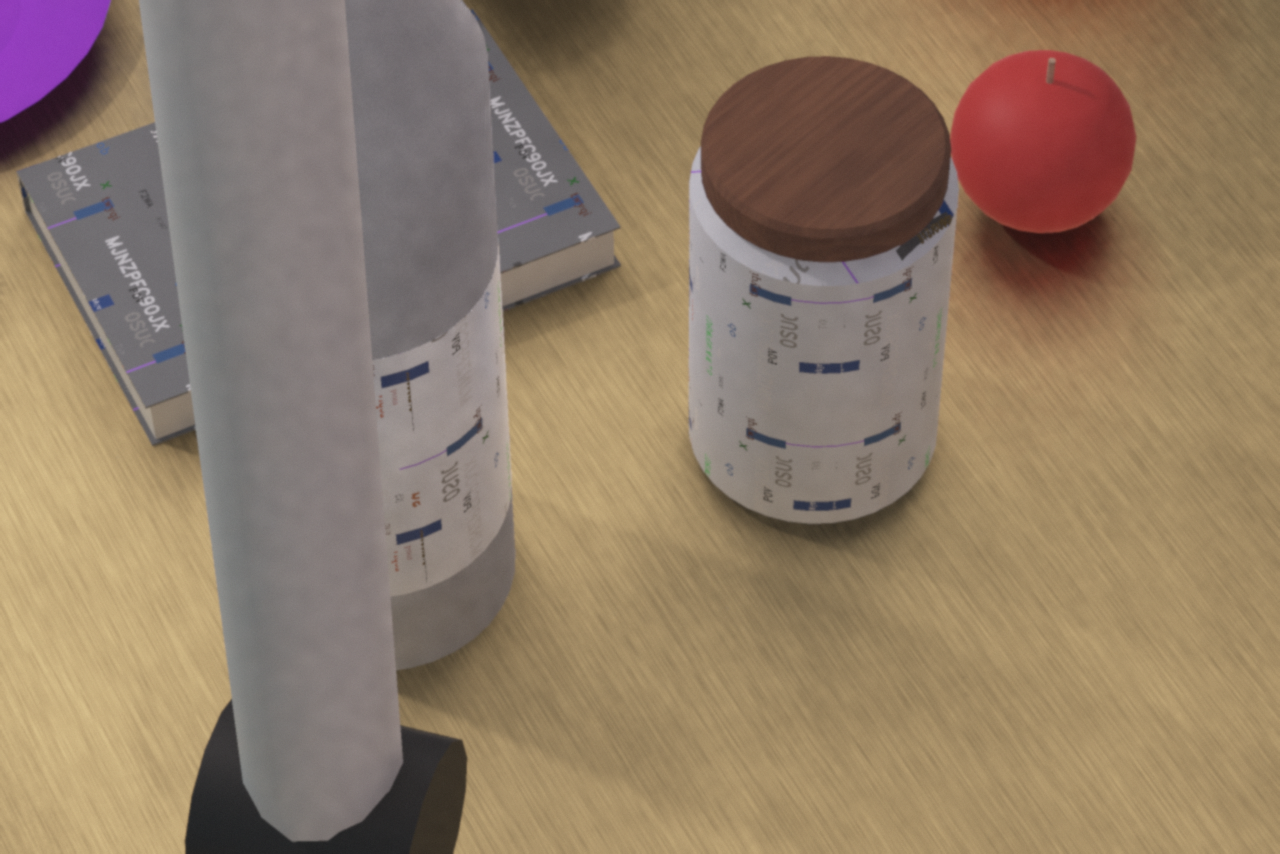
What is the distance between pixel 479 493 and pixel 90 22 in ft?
1.020

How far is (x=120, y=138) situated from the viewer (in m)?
1.303

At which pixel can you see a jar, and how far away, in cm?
[819, 288], 111.9 cm

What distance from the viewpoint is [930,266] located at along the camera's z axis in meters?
1.134

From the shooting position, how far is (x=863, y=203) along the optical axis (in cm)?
111.3

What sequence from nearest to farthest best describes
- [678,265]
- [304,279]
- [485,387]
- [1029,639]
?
[304,279]
[485,387]
[1029,639]
[678,265]

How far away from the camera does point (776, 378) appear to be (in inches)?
45.54

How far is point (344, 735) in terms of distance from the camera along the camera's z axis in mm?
963

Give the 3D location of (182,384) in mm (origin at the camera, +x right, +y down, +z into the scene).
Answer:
(-154, -14, 1231)

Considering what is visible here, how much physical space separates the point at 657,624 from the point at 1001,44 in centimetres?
29.4

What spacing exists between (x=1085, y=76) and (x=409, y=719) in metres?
0.328

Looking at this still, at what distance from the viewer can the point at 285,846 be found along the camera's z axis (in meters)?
0.998

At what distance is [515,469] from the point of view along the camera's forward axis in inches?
48.57

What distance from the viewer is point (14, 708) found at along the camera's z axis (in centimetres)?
117.4

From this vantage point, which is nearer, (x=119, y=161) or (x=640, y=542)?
(x=640, y=542)

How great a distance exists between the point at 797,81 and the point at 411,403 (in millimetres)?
167

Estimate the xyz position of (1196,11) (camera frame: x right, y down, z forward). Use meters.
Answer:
(0.208, -0.155, 1.369)
